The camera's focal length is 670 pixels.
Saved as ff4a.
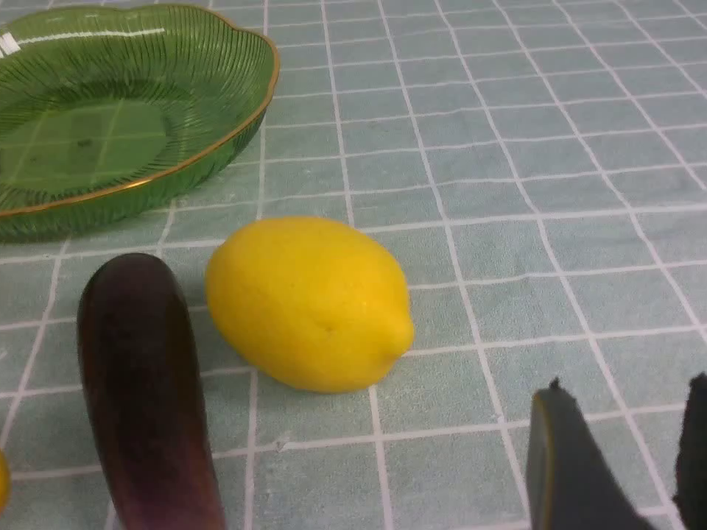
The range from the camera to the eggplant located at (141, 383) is 219 mm.
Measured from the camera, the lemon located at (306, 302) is 235 mm away.
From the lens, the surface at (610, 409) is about 261 mm away.
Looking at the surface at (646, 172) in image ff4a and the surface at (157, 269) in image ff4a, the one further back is the surface at (646, 172) in image ff4a.
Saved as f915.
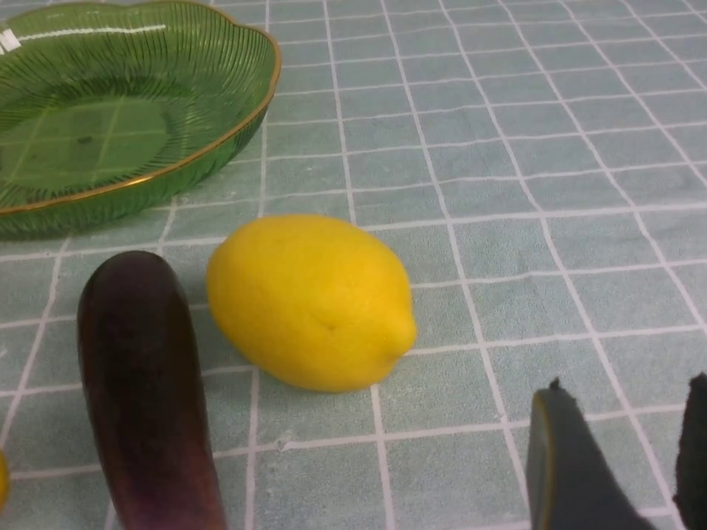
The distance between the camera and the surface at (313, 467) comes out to 249 mm.
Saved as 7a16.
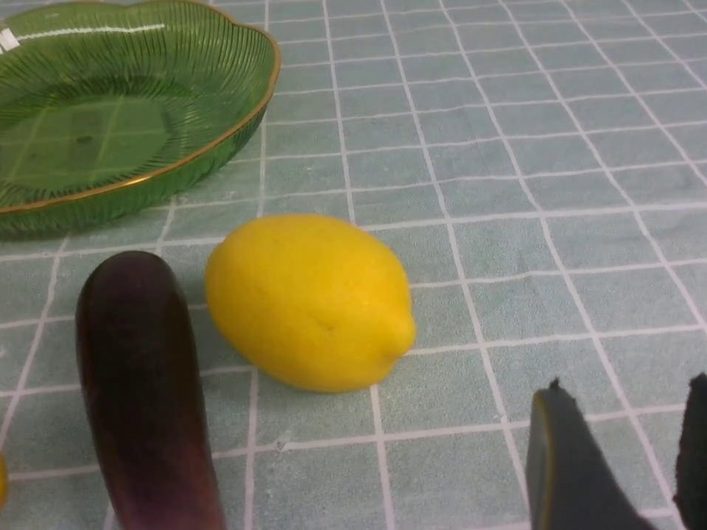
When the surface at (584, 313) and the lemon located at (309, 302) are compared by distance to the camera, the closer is the lemon located at (309, 302).
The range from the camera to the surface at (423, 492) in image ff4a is 240 mm.
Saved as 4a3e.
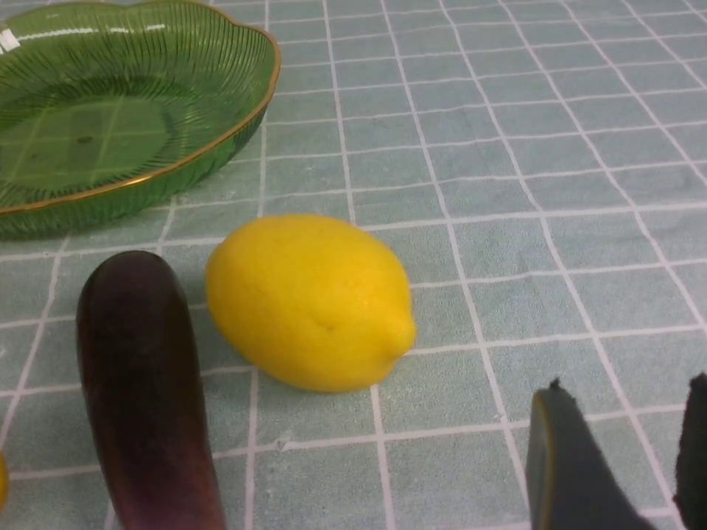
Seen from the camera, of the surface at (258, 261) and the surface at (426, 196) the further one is the surface at (426, 196).
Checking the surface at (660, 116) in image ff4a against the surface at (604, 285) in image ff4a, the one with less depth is the surface at (604, 285) in image ff4a.
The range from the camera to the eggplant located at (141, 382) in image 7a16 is 217 mm.
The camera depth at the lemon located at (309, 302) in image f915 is 233 mm.
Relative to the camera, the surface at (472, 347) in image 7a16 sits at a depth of 285 mm.
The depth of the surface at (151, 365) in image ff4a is 224 mm.
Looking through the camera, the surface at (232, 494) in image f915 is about 243 mm away.
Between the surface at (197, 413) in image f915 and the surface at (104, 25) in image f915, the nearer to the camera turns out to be the surface at (197, 413) in image f915.
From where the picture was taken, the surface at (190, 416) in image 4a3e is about 224 mm away.
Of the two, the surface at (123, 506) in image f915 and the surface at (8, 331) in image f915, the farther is the surface at (8, 331) in image f915.
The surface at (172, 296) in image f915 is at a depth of 256 mm.
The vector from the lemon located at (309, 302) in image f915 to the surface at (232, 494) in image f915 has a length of 76 mm.
